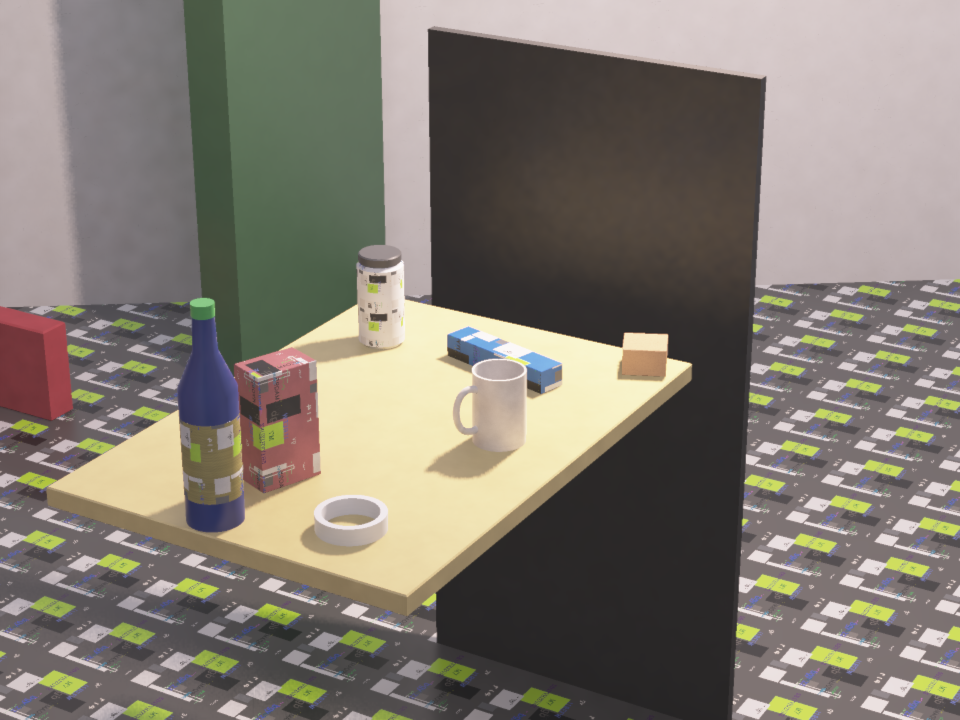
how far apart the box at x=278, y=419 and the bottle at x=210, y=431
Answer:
It's about 0.15 meters.
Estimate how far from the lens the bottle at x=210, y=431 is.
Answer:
2.57 meters or so.
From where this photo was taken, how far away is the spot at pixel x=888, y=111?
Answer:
I'd estimate 5.31 meters.
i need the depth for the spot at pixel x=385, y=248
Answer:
Around 3.15 meters.
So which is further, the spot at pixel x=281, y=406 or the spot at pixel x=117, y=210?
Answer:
Farther: the spot at pixel x=117, y=210
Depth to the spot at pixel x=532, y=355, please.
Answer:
I'd say 3.05 meters.
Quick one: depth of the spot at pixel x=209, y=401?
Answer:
Looks like 2.56 meters.
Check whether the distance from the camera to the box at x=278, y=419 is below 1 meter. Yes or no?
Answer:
no
